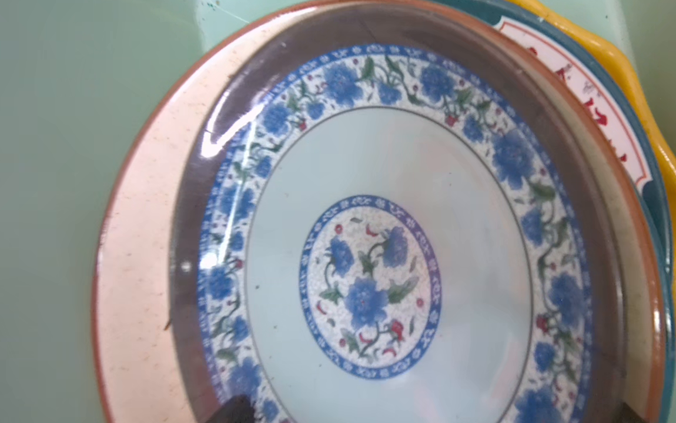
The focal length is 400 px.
Query: Need depth of point (x=93, y=335) from the camera. Report lengths in centimeters.
Result: Estimated at 15.8 cm.
Query: Let me know the depth of point (x=392, y=222). Report lengths in centimeters.
Result: Maybe 13.3 cm.
Query: How far is point (x=610, y=393) from where the picture was taken, in centimeters?
Result: I'd estimate 8.2 cm.
Query: Is point (x=384, y=222) more in the foreground than point (x=40, y=125)? Answer yes or no.
Result: Yes
